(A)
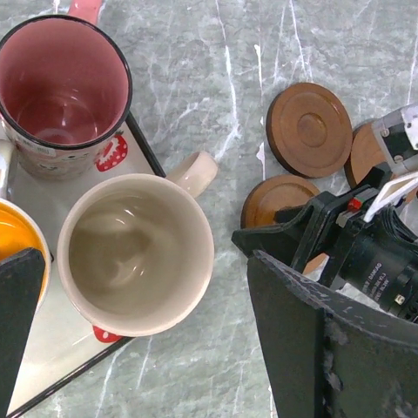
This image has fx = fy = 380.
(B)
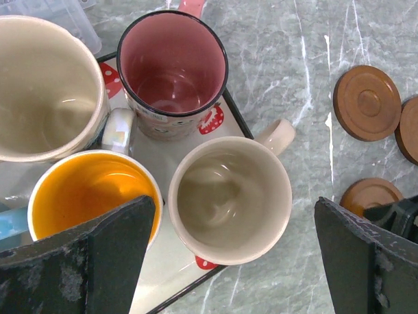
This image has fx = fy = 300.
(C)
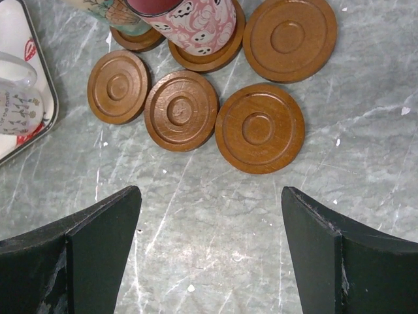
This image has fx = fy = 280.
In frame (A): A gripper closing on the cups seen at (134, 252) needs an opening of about 3.5 inches.
